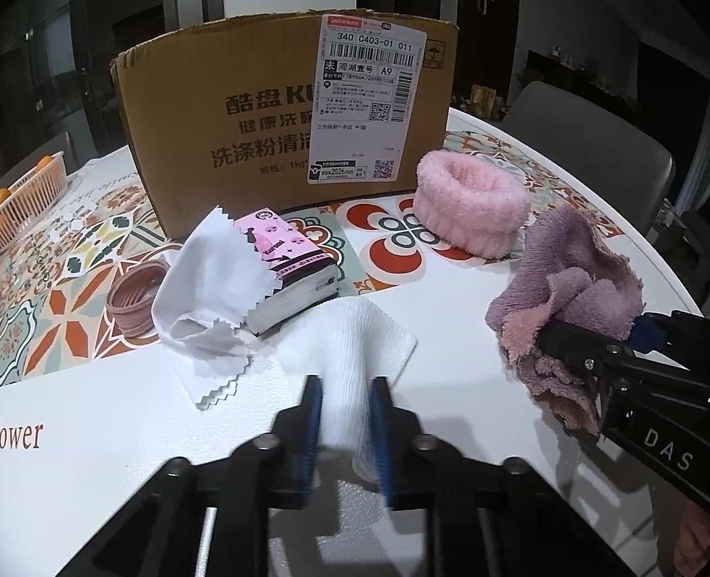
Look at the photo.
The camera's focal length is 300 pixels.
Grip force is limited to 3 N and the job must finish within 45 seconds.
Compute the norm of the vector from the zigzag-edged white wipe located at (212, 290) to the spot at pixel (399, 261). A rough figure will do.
Roughly 110 millimeters in a straight line.
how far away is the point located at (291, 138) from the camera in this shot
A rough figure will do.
That's 178 millimeters.
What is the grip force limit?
The grip force limit is 3 N.
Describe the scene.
A white table with a colorful tile pattern holds a cardboard box, a pink and black pack, a fluffy pink band, a brownish-pink coil and some white cloths. A black gripper in front is at a white cloth, while another at the right holds a mauve cloth. Dark furniture and chairs are in the background.
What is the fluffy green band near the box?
The fluffy band near the box is pink, not green.
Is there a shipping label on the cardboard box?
Yes, a white shipping label is stuck on the front of the box.
